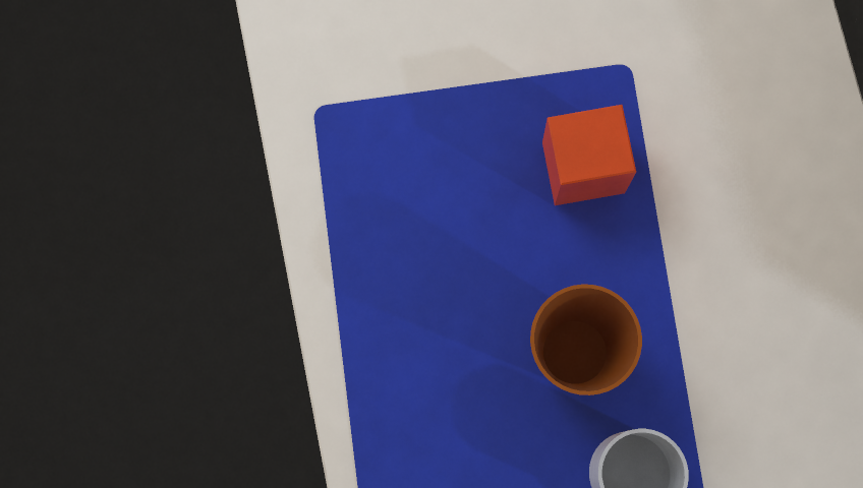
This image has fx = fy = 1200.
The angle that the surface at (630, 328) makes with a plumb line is 7 degrees.
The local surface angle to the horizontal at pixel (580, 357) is 0 degrees.
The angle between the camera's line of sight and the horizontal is 79 degrees.
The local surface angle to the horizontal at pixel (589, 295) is 83 degrees.
